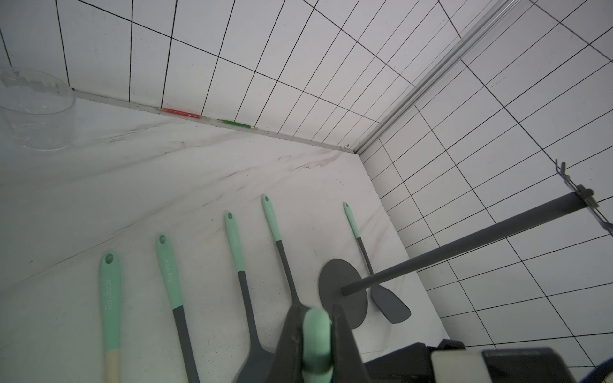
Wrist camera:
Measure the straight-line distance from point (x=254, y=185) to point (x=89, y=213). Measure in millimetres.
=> 260 millimetres
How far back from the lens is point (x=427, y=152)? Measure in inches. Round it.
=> 28 inches
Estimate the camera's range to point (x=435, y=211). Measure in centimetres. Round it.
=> 70 centimetres
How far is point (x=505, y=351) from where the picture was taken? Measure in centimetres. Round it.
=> 10 centimetres
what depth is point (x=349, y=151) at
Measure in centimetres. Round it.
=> 89 centimetres
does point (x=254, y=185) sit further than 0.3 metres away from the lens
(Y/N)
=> Y
